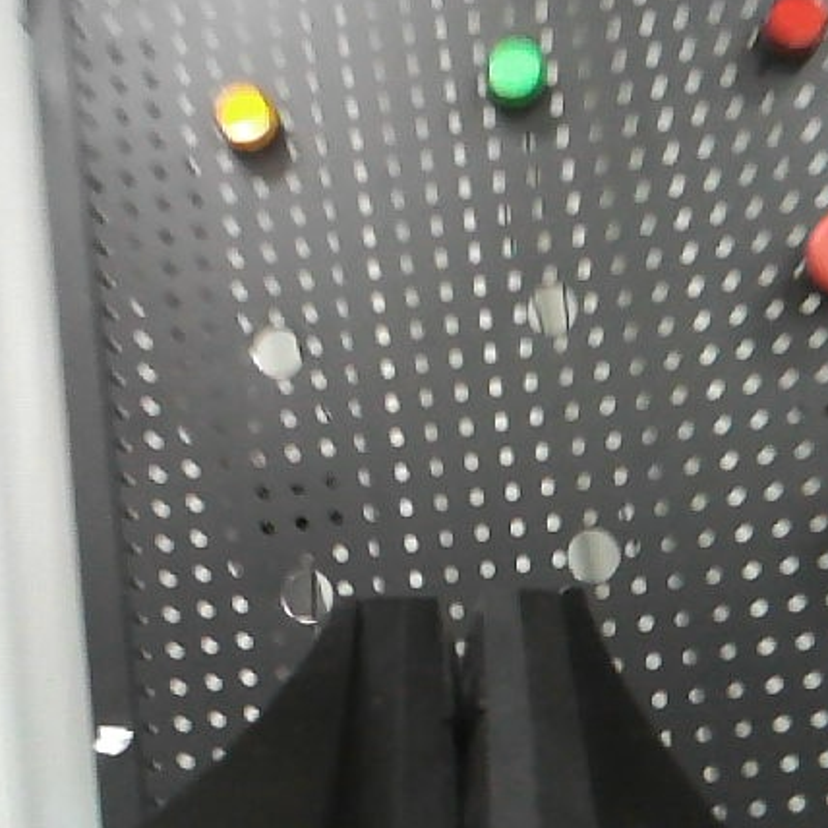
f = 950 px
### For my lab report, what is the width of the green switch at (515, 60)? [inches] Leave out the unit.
1.0

